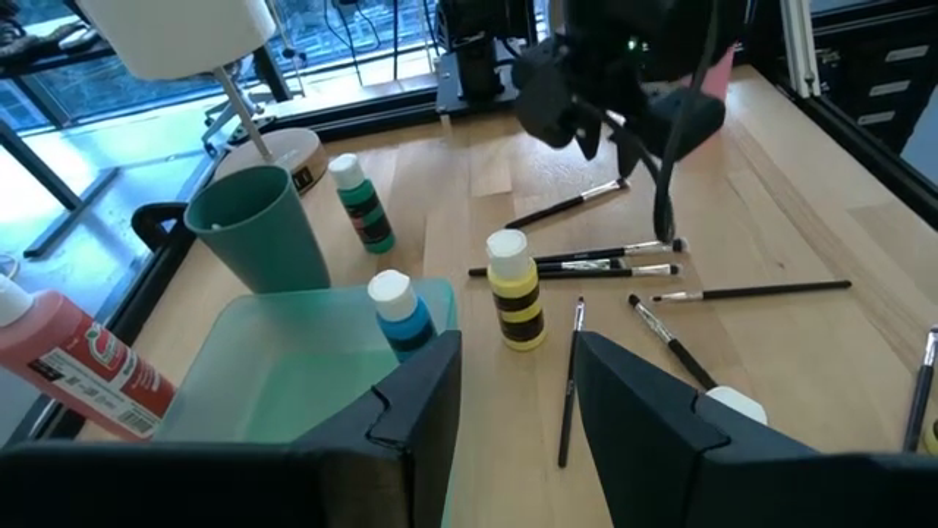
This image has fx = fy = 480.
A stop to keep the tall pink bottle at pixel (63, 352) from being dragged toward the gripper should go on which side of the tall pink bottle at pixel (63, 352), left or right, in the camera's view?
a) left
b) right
b
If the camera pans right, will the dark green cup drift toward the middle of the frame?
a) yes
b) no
b
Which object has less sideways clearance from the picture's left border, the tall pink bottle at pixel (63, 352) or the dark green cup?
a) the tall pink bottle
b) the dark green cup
a
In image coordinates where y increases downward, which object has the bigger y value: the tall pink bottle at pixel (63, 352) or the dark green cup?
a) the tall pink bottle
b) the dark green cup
a
